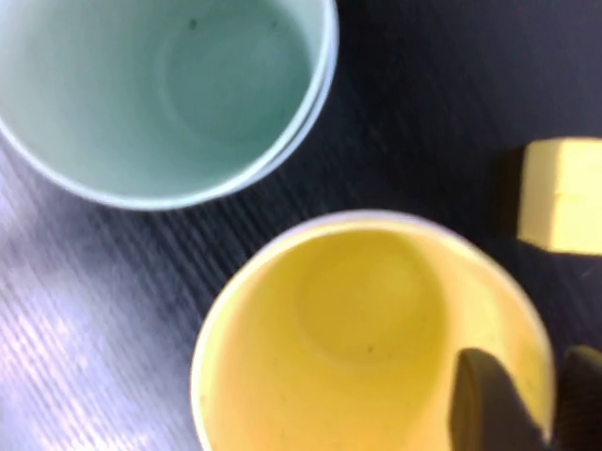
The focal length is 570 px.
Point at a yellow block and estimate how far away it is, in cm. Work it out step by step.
Pixel: (569, 171)
Edge pixels: (560, 138), (560, 251)
Span in pixels = 251 − 138 = 113 px
True span ≈ 3.7 cm
Depth = focal length × true span / span in pixels = 570 × 3.7 / 113 = 18.7 cm
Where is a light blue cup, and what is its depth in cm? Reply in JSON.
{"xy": [167, 79], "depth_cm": 21.5}
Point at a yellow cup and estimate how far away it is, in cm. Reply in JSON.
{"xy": [329, 345], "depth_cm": 21.8}
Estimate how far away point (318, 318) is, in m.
0.219
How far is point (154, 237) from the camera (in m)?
0.229
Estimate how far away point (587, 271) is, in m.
0.217
